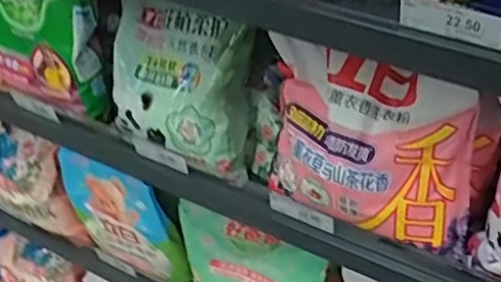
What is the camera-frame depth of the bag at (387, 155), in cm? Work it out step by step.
Edge pixels: (270, 32), (448, 245)
True span across the line of sight ≈ 32.6 cm
Span in pixels = √((448 - 270)² + (245 - 32)²) = 278 px
Focal length ≈ 640 px
Distance = focal length × true span / span in pixels = 640 × 32.6 / 278 = 75.1 cm
